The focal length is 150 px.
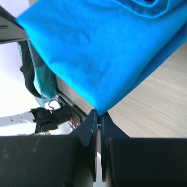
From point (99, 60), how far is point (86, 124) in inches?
3.29

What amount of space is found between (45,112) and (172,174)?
1.877 ft

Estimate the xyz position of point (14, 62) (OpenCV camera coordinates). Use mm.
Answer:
(-369, -145, 732)

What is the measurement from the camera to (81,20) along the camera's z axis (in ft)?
0.641

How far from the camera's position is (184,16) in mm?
139

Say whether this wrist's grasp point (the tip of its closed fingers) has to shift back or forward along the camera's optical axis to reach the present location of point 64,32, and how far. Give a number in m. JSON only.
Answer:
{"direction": "forward", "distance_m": 0.046}

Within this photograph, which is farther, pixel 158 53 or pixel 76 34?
pixel 76 34

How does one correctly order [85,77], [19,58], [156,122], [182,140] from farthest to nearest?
[19,58], [156,122], [85,77], [182,140]

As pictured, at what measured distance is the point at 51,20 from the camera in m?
0.211

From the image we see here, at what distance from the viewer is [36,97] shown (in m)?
0.716

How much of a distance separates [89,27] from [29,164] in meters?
0.182

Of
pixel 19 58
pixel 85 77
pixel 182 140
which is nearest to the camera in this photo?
pixel 182 140

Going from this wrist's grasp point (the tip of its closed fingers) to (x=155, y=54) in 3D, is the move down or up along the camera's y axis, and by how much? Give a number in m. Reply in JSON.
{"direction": "up", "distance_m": 0.057}

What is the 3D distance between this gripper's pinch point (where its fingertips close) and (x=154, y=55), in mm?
79

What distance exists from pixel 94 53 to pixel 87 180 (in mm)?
132

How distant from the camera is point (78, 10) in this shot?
0.665 ft

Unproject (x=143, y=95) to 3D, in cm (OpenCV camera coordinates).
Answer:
(8.5, 0.4, 25.6)

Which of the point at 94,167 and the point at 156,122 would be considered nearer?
the point at 94,167

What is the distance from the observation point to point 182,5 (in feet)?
0.451

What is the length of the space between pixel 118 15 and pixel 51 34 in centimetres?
8.9

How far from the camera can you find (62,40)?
0.189m

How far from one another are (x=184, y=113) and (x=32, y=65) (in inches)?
20.68

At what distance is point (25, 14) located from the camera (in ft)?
0.755

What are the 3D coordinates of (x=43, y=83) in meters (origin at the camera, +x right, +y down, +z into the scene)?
(-0.195, -0.037, 0.608)

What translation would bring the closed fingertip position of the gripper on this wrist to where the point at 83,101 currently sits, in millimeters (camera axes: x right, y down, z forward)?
(-38, 7, 336)

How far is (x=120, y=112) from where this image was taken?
0.331 meters

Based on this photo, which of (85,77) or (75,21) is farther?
(75,21)
